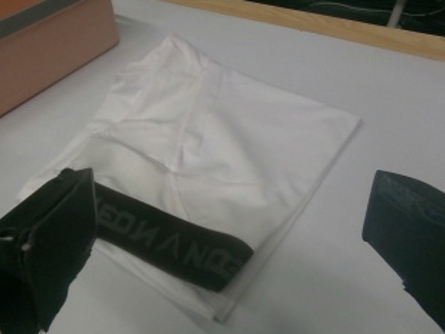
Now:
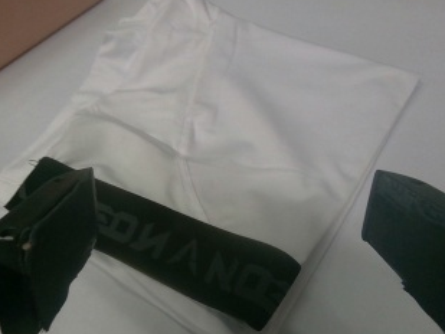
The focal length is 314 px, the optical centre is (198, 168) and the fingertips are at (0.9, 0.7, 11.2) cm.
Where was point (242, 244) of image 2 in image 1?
[212, 235]
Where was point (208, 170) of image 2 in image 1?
[191, 183]
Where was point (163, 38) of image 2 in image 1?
[162, 80]
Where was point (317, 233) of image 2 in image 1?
[269, 230]
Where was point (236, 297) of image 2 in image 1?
[205, 271]
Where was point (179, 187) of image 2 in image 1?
[168, 195]
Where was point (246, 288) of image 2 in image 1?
[212, 264]
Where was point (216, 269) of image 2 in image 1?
[192, 253]
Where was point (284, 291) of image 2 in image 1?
[239, 266]
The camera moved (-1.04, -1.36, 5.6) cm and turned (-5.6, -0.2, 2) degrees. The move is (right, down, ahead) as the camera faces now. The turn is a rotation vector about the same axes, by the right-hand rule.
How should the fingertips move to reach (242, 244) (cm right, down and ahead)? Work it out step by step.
In image 1: (212, 235)
Lens distortion: small
With the camera's turn undone = (212, 235) rotated by (5.6, 0.2, -2) degrees = (215, 203)
Shift in y = 203 − 244 = -41 px
Pixels from centre = 203 − 168 = 35 px
Depth = (focal length × move down − pixels from centre × move ahead) / shift = (314 × (-1.36) − 35 × 5.6) / (-41) = (-427.04 − 196) / (-41) = -623.04 / (-41) = 15.2 cm
Right of the camera = (x − centre x) × depth / focal length = (242 − 198) × 15.2 / 314 = 2.1 cm
Down from the camera = (y − centre y) × depth / focal length = (244 − 168) × 15.2 / 314 = 3.7 cm
From the fingertips = (right, down, depth) − fingertips = (2.1, 3.7, 15.2) − (0.9, 0.7, 11.2) = (1.2, 3.0, 4.0) cm
Between the fingers? no
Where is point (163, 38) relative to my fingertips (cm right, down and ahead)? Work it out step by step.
In image 1: (162, 80)
Lens distortion: small
With the camera's turn undone = (162, 80) rotated by (5.6, 0.2, -2) degrees = (158, 47)
Shift in y = 47 − 38 = 9 px, too small to triangulate
Depth ≈ 25.6 cm
Right of the camera = (x − centre x) × depth / focal length = (163 − 198) × 25.6 / 314 = -2.9 cm
Down from the camera = (y − centre y) × depth / focal length = (38 − 168) × 25.6 / 314 = -10.6 cm
From the fingertips = (right, down, depth) − fingertips = (-2.9, -10.6, 25.6) − (0.9, 0.7, 11.2) = (-3.8, -11.3, 14.4) cm
Between the fingers? no
